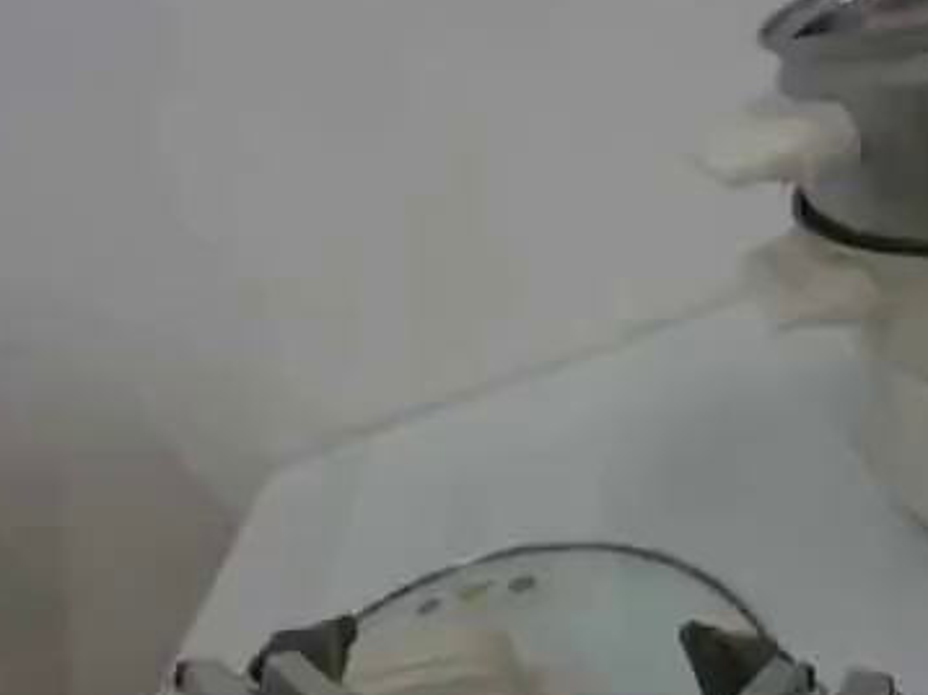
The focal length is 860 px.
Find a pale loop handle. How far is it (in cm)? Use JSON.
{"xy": [789, 138], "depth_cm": 28.7}
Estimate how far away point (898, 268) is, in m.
0.29
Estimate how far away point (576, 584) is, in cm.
44.2
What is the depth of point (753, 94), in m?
0.62
